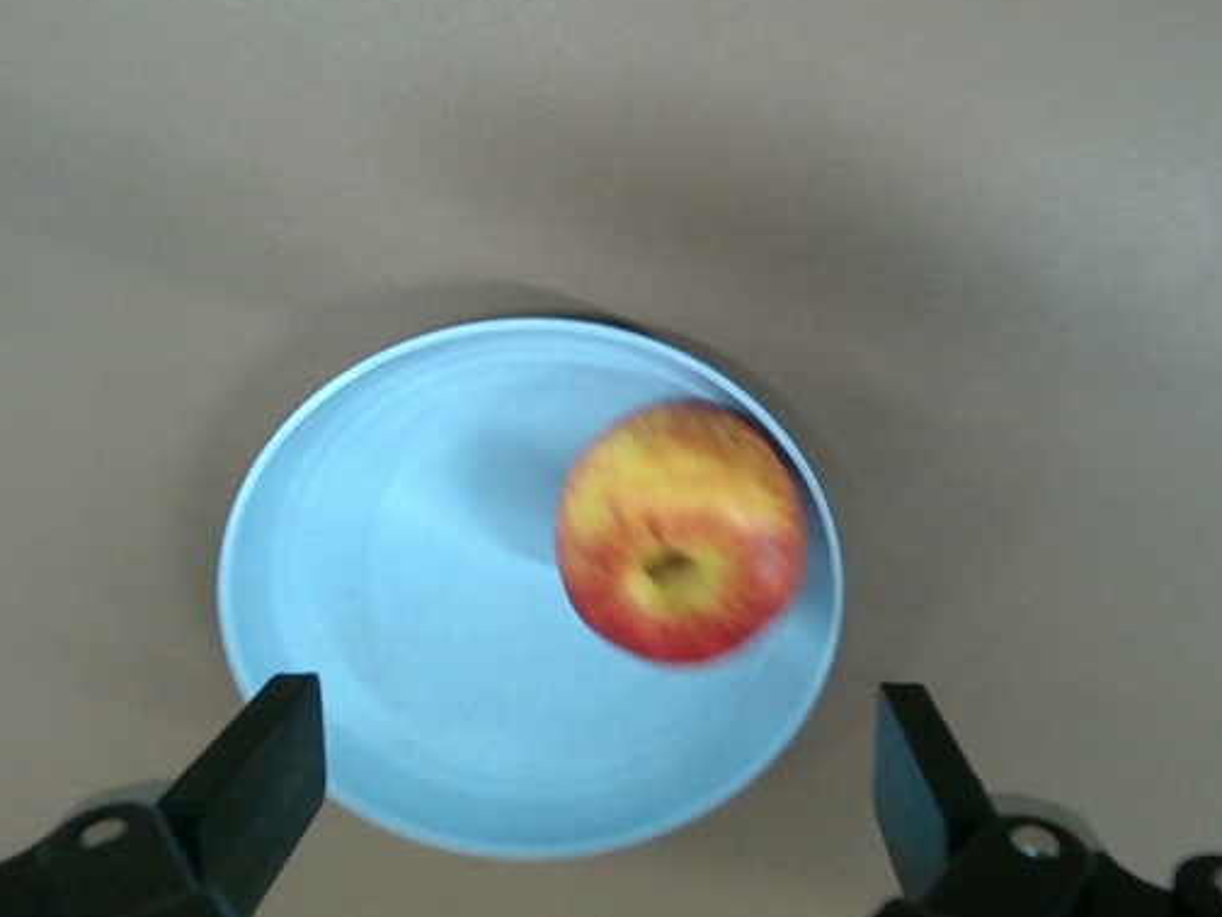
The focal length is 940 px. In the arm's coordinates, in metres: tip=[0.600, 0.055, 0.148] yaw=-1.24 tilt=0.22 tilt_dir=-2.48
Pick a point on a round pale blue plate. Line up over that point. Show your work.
Round pale blue plate: pixel (493, 728)
Where the gripper would land: (595, 501)
Error right in the picture ≈ -0.041 m
Error up in the picture ≈ -0.112 m
Picture right, in the arm's axes = (cos(yaw), sin(yaw)) = (cos(-1.24), sin(-1.24)) = (0.325, -0.946)
Picture up, in the arm's axes = (-sin(yaw), cos(yaw)) = (0.946, 0.325)
Move = error right * picture right + error up * picture up = -0.041 * (0.325, -0.946) + (-0.112) * (0.946, 0.325) = (-0.119, 0.002) m
Goal = tip + move = (0.600, 0.055) + (-0.119, 0.002) = (0.481, 0.057) m
Length of the move = sqrt((-0.119)^2 + 0.002^2) = 0.119 m
Lined up already (within 0.02 m)? 0.119 >= 0.02, so no
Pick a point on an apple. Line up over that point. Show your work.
Apple: pixel (682, 542)
Where the gripper would land: (595, 501)
Error right in the picture ≈ 0.024 m
Error up in the picture ≈ -0.010 m
Picture right, in the arm's axes = (cos(yaw), sin(yaw)) = (cos(-1.24), sin(-1.24)) = (0.325, -0.946)
Picture up, in the arm's axes = (-sin(yaw), cos(yaw)) = (0.946, 0.325)
Move = error right * picture right + error up * picture up = 0.024 * (0.325, -0.946) + (-0.010) * (0.946, 0.325) = (-0.002, -0.026) m
Goal = tip + move = (0.600, 0.055) + (-0.002, -0.026) = (0.598, 0.029) m
Length of the move = sqrt((-0.002)^2 + (-0.026)^2) = 0.026 m
Lined up already (within 0.02 m)? 0.026 >= 0.02, so no
